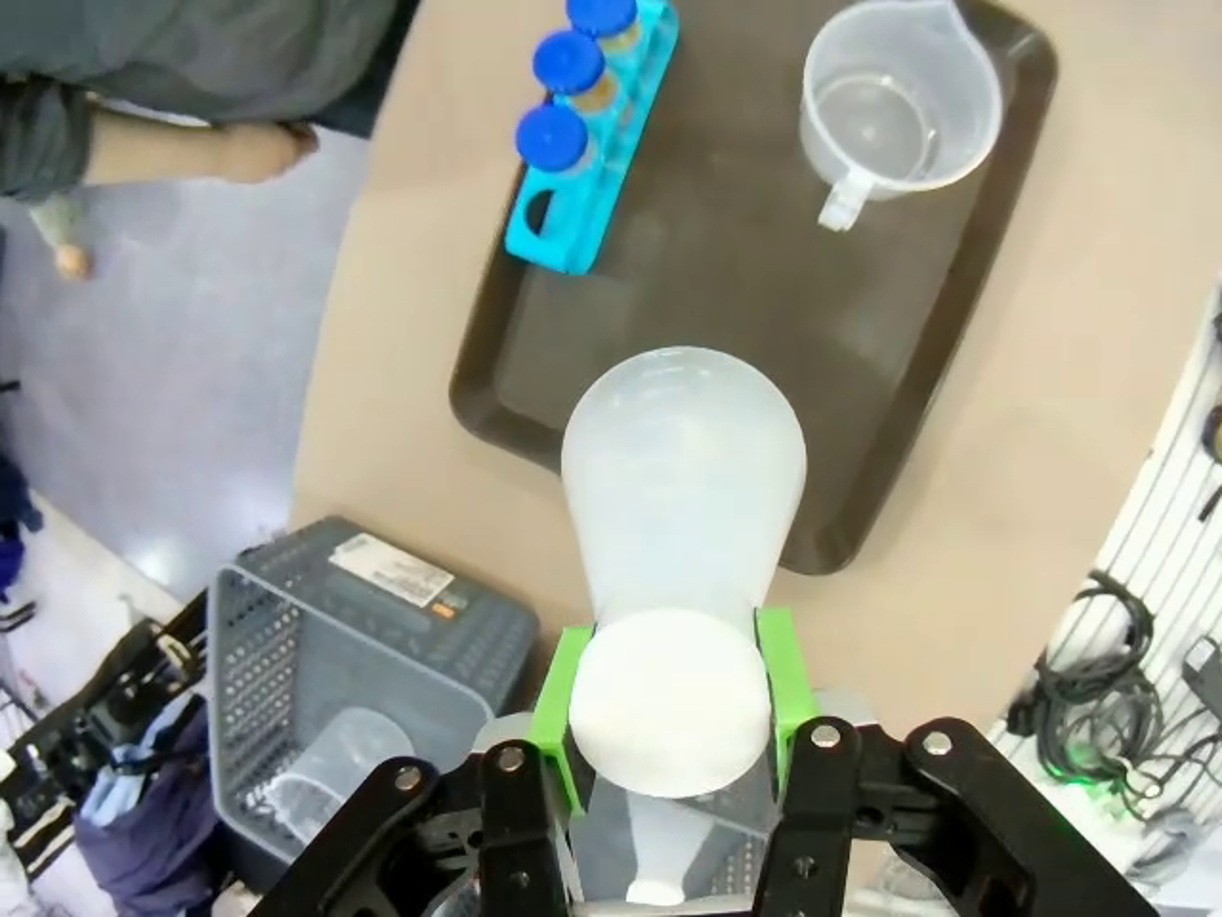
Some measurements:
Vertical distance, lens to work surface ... 0.44 m
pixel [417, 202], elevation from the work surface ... 0.00 m
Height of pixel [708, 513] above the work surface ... 0.29 m
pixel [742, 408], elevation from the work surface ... 0.24 m
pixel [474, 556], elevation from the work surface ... 0.00 m
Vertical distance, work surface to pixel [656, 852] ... 0.10 m
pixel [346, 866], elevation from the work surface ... 0.39 m
